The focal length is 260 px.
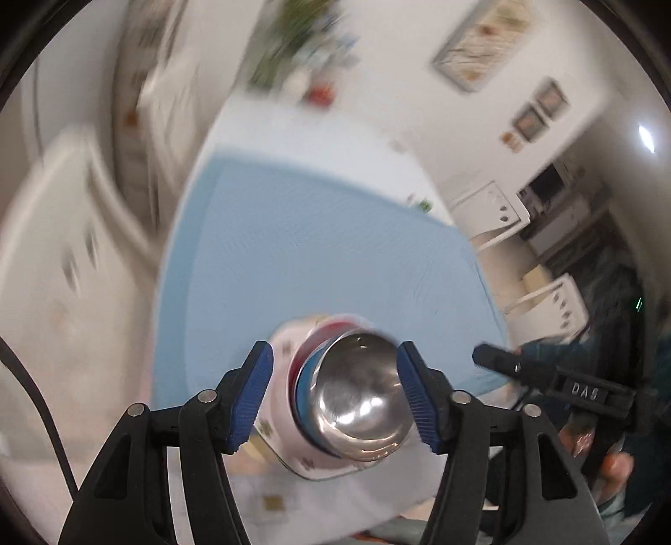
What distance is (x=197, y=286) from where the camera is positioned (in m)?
0.297

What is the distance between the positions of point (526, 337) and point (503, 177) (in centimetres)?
104.6

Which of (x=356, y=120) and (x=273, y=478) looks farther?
(x=356, y=120)

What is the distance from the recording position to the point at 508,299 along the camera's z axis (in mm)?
2360

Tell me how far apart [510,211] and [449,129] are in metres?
0.547

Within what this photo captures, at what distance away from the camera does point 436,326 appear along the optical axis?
464 mm

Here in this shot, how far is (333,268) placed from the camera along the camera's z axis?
419 millimetres

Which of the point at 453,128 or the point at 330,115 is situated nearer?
the point at 330,115

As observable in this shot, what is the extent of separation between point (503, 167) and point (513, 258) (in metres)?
2.537

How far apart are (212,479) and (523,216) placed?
1.513 meters

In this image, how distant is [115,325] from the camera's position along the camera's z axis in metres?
0.265

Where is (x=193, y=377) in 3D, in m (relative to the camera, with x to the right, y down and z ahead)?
(-0.155, 0.109, 0.240)

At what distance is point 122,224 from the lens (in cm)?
29.5

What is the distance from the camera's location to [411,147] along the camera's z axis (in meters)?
1.150

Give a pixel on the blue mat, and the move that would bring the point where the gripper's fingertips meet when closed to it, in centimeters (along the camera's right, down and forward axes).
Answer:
[319, 252], offset (-2.3, -7.9, 29.5)

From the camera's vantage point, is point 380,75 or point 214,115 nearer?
point 214,115

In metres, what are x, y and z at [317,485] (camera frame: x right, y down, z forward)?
(-0.019, 0.247, 0.234)

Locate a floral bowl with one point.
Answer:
(285,377)

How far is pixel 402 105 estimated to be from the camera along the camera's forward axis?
938mm

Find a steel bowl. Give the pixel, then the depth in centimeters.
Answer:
(359, 403), 17.7 centimeters
